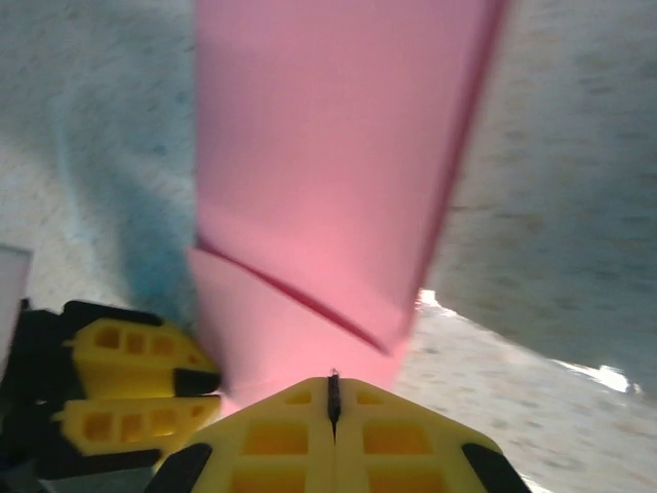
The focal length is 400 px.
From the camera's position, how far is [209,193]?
153mm

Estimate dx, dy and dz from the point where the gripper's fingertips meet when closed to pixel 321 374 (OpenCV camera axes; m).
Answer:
(-0.004, 0.010, 0.052)

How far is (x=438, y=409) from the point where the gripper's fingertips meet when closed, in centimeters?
4.3

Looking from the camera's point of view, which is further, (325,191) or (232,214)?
(232,214)

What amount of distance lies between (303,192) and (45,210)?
0.710 feet

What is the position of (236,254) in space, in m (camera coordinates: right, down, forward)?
(-0.036, 0.001, 0.154)

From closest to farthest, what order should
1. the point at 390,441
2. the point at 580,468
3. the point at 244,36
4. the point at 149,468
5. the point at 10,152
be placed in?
the point at 390,441 → the point at 580,468 → the point at 244,36 → the point at 149,468 → the point at 10,152

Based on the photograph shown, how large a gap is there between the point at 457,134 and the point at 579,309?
48 millimetres

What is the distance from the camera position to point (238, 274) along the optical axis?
157 millimetres

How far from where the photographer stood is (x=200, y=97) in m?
0.140

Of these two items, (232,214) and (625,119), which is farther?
(232,214)

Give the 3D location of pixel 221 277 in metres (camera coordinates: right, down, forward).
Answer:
(-0.044, 0.011, 0.164)

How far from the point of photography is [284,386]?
0.161 m

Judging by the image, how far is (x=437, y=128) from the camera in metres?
0.095

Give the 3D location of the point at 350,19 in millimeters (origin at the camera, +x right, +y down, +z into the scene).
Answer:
(5, -58, 100)

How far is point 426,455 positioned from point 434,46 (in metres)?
0.083

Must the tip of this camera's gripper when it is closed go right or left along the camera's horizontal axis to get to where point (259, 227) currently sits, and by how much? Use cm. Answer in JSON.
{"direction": "left", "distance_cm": 2.6}

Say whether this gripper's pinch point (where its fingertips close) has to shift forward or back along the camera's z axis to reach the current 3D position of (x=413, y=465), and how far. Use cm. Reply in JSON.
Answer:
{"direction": "back", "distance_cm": 3.5}

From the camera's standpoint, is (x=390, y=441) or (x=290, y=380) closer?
(x=390, y=441)

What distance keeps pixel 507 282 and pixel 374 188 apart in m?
0.042

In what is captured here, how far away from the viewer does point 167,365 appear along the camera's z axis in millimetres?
171

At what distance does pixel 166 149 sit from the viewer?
0.525 ft

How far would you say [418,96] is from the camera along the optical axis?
9.6 cm

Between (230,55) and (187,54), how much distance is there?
0.022 m

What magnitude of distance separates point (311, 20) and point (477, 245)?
7.3 centimetres

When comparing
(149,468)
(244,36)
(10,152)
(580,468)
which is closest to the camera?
(580,468)

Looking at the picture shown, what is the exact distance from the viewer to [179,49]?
0.456 feet
